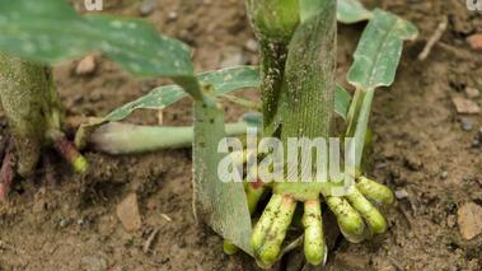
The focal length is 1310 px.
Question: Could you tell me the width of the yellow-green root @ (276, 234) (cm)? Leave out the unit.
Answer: 0.9

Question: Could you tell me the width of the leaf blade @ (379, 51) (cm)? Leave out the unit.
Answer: 2.3

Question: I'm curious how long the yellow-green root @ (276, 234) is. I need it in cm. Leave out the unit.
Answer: 3.7

